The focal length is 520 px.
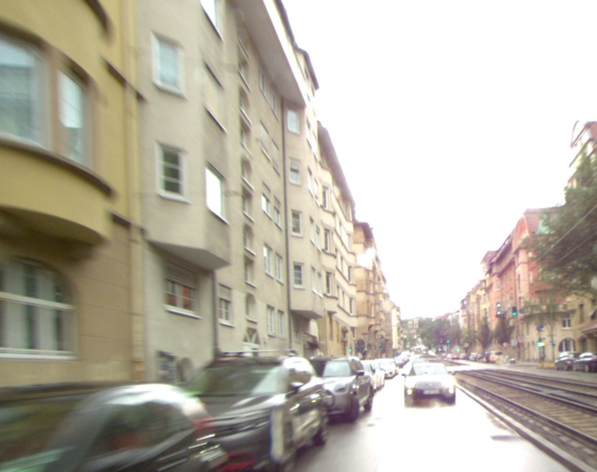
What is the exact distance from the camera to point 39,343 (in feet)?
34.2

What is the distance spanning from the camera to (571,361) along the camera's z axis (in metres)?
36.0

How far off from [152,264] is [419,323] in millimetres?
54224

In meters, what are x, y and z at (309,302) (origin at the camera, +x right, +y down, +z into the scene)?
(0.72, 3.44, 27.85)

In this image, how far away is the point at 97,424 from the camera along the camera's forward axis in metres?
3.76

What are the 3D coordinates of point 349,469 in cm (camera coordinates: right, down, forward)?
(71, 347, 742)

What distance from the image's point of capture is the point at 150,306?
13859 millimetres

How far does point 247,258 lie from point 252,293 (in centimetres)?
138

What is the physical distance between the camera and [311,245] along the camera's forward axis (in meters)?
28.8

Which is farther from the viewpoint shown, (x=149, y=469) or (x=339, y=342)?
(x=339, y=342)

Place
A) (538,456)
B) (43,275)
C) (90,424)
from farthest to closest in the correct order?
(43,275) → (538,456) → (90,424)

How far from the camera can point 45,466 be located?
12.4 ft

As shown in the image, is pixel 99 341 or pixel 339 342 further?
pixel 339 342

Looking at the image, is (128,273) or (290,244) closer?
(128,273)

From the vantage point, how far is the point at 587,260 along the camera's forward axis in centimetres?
2468

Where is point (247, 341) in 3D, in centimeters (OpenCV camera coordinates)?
(-198, 439, 2261)

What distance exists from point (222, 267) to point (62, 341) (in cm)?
604

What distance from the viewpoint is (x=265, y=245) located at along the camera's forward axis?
24169 mm

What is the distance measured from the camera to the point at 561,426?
9926 mm

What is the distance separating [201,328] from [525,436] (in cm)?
1068

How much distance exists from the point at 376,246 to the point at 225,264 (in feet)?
213

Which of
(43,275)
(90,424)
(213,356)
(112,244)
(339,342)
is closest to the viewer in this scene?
(90,424)

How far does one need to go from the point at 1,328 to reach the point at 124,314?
3.25 m
